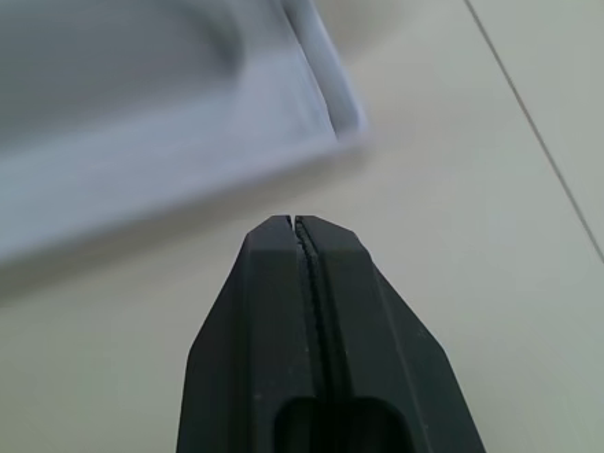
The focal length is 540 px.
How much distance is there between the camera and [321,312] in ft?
0.231

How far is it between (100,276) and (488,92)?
0.184 m

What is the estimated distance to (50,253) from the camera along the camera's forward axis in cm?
14.5

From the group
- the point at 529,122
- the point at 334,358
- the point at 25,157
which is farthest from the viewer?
the point at 529,122

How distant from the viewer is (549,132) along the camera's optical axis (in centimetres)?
25.6

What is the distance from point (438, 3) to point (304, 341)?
0.225 metres

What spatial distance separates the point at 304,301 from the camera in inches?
2.89

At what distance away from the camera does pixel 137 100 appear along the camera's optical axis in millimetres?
169

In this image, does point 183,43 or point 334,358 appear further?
point 183,43

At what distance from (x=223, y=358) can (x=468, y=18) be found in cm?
23.6

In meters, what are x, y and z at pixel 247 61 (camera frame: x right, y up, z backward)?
(-0.020, 0.060, -0.193)

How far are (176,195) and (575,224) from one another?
177 mm

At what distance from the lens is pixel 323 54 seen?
0.208 metres

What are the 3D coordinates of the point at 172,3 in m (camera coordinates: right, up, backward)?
(-0.046, 0.080, -0.185)

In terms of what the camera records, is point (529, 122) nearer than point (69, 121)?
No

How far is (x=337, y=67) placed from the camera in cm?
20.9

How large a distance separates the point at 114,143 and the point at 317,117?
0.075m

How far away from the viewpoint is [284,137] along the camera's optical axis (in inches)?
7.48

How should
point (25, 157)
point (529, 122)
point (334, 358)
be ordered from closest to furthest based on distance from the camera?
point (334, 358) < point (25, 157) < point (529, 122)

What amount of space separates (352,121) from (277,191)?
0.146ft

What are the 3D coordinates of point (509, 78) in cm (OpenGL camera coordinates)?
(9.5, 6.8, -25.4)

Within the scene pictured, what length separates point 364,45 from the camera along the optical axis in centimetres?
21.9

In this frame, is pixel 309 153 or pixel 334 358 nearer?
pixel 334 358
